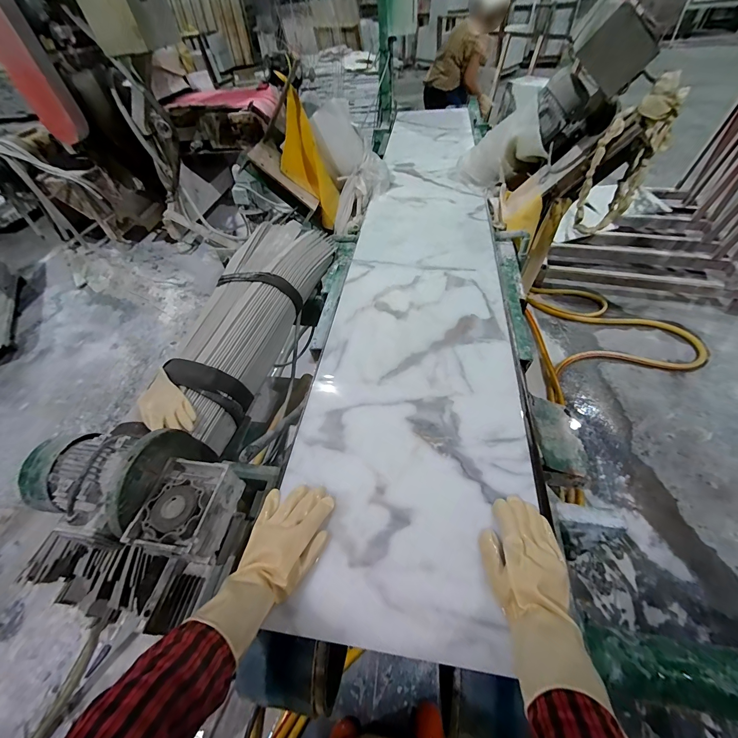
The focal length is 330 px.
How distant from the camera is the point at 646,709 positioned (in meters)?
0.91

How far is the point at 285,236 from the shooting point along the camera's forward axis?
1.22m

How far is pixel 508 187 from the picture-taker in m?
1.30

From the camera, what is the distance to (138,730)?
0.25 meters

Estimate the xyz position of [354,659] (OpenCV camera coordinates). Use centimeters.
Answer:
(-4.4, 90.0, 101.6)

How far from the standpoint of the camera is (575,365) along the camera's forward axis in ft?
5.62

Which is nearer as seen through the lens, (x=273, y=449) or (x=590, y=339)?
(x=273, y=449)

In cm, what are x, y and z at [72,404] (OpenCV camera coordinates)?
(-153.4, 18.3, 170.0)

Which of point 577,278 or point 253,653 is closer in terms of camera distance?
point 253,653

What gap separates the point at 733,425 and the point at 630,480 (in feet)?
1.94

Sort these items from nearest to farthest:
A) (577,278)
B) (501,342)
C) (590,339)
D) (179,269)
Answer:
(501,342) < (590,339) < (577,278) < (179,269)

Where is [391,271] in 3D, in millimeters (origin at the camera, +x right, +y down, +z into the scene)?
(69, -302, 1016)

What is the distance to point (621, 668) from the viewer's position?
1.641ft

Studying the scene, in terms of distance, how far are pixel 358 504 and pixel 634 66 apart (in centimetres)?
137.4

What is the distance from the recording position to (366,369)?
2.543ft

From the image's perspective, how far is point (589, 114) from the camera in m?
1.14

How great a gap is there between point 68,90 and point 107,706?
277.8cm

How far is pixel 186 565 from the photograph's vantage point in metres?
0.61

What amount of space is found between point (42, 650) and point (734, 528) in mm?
2374

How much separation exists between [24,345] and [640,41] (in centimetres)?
313.4

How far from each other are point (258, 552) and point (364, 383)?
1.264 ft

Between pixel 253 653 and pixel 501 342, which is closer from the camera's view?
pixel 253 653

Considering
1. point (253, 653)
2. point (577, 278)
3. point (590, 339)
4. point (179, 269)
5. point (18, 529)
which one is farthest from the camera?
point (179, 269)
